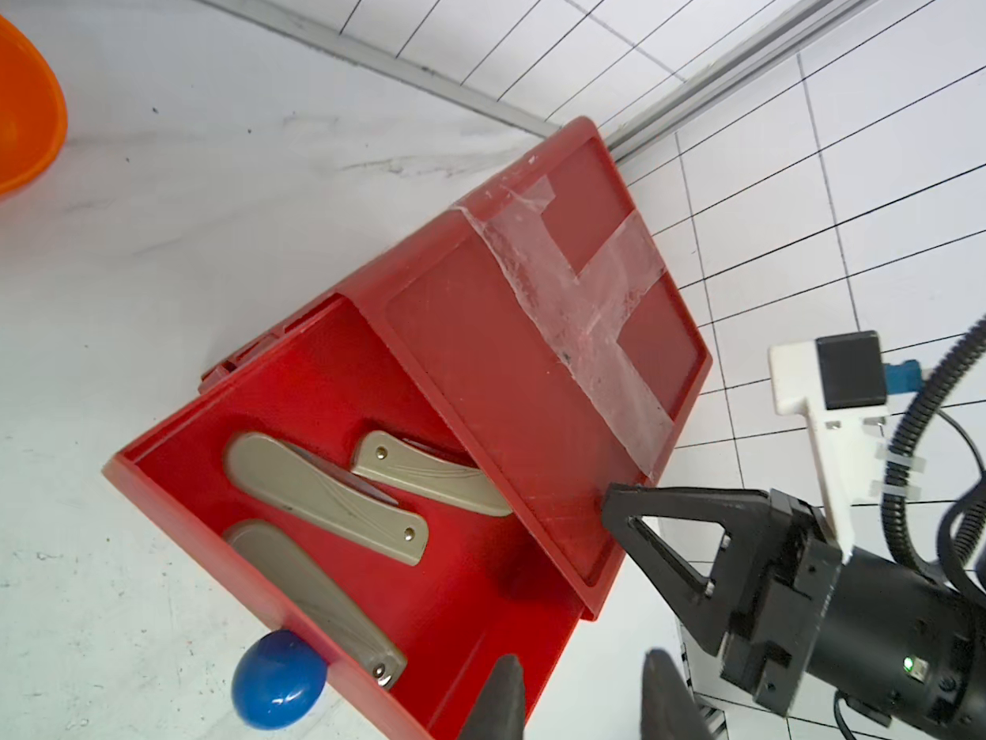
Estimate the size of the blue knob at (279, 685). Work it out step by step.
Real size ≈ 3.0 cm
Edges: (244, 654), (308, 712)
Size in the image = √((308 - 244)² + (712 - 654)²) = 86 px
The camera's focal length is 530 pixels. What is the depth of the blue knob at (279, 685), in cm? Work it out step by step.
Depth = focal length · real size / size in the image = 530 · 3.0 / 86 = 18.5 cm
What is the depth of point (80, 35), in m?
0.340
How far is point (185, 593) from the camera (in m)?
0.325
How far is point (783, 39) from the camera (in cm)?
57.7
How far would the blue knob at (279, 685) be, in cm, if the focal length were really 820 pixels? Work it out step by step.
Depth = focal length · real size / size in the image = 820 · 3.0 / 86 = 28.6 cm
